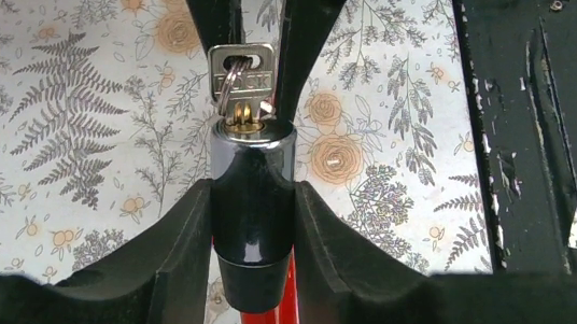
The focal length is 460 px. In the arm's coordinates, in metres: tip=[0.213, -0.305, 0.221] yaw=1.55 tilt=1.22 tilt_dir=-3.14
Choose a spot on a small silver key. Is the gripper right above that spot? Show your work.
Small silver key: pixel (238, 95)
Where the gripper would land: (254, 187)
Offset right in the picture ~ -0.002 m
Offset up in the picture ~ 0.019 m
Picture right, in the arm's axes = (cos(yaw), sin(yaw)) = (cos(1.55), sin(1.55)) = (0.021, 1.000)
Picture up, in the arm's axes = (-sin(yaw), cos(yaw)) = (-1.000, 0.021)
Move = offset right * picture right + offset up * picture up = -0.002 * (0.021, 1.000) + 0.019 * (-1.000, 0.021) = (-0.019, -0.002) m
New position = tip + move = (0.213, -0.305) + (-0.019, -0.002) = (0.194, -0.307) m
Length of the move = sqrt((-0.019)**2 + (-0.002)**2) = 0.019 m
Lined up (within 0.02 m)? 0.019 < 0.02, so yes
